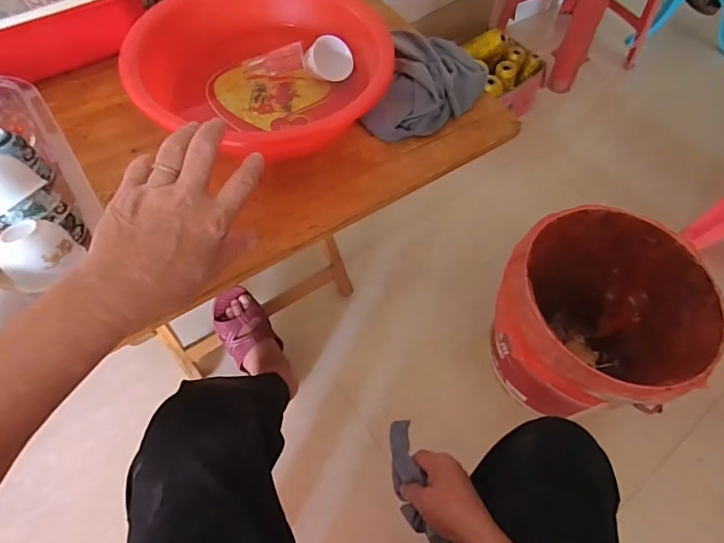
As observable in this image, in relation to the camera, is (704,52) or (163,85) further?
(704,52)

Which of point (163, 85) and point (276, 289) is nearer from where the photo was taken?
point (163, 85)

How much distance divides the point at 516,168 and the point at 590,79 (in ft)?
1.843

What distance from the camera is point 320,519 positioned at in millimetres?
794

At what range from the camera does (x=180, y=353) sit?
0.854 m

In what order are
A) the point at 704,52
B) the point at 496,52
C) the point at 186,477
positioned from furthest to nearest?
the point at 704,52, the point at 496,52, the point at 186,477

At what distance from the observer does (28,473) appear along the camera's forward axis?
0.871 meters

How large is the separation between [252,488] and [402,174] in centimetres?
35.0

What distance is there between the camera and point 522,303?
2.252 ft

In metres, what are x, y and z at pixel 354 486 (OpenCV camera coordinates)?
(-0.010, 0.365, 0.815)

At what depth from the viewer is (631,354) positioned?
880mm

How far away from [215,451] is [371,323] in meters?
0.552

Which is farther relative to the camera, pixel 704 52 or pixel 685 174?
pixel 704 52

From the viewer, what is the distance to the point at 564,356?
64.4 cm

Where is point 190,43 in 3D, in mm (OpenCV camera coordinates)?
(-186, -252, 494)

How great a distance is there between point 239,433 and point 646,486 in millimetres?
785

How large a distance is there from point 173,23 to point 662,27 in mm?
1763

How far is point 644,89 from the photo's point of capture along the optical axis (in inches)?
66.80

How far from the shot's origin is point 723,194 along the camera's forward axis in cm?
105.3

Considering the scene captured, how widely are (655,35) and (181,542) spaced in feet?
6.584

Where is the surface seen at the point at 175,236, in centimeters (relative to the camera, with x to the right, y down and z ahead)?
(-11.9, -2.4, 30.1)

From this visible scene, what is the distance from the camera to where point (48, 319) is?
0.265m

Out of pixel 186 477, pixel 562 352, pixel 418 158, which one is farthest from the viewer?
pixel 562 352
